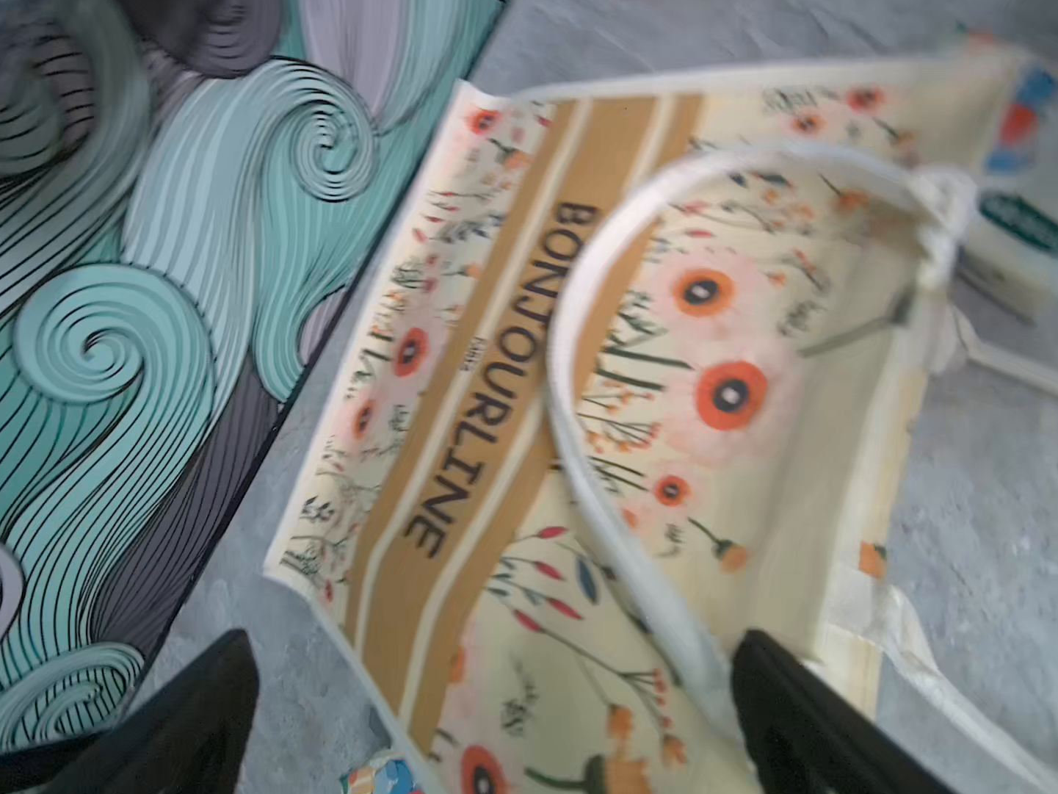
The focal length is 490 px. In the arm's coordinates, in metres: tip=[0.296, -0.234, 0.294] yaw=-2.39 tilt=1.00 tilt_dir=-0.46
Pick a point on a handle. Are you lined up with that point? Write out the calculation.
Handle: pixel (560, 388)
Where the gripper would land if lowered vertically: (633, 630)
Gap right in the image ≈ -0.027 m
Gap up in the image ≈ 0.100 m
Image right, in the arm's axes = (cos(yaw), sin(yaw)) = (cos(-2.39), sin(-2.39)) = (-0.731, -0.683)
Image up, in the arm's axes = (-sin(yaw), cos(yaw)) = (0.683, -0.731)
Move = gap right * image right + gap up * image up = -0.027 * (-0.731, -0.683) + 0.100 * (0.683, -0.731) = (0.088, -0.055) m
Goal = tip + move = (0.296, -0.234) + (0.088, -0.055) = (0.384, -0.289) m
Length of the move = sqrt(0.088^2 + (-0.055)^2) = 0.104 m
Lined up (within 0.02 m)? 0.104 >= 0.02, so no
